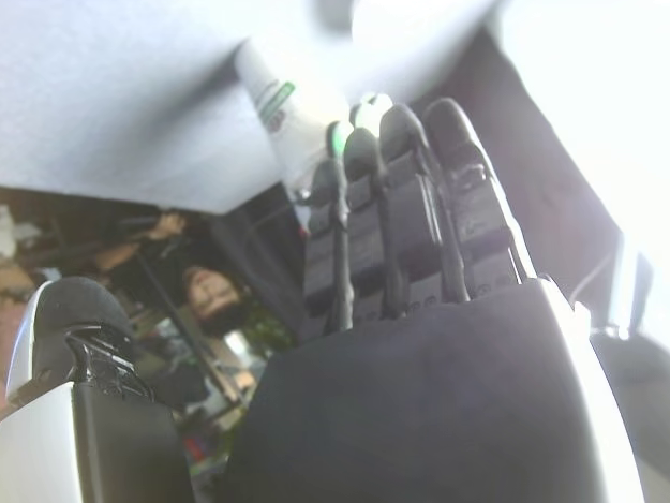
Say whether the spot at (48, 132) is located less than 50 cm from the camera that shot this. Yes.
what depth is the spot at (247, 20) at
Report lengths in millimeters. 289 mm.
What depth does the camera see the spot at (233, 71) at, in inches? 13.4 in.
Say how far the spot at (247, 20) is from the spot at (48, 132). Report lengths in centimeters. 17.2 cm.
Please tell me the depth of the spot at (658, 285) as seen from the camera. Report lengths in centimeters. 50.3 cm.
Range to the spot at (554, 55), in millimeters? 529 mm.
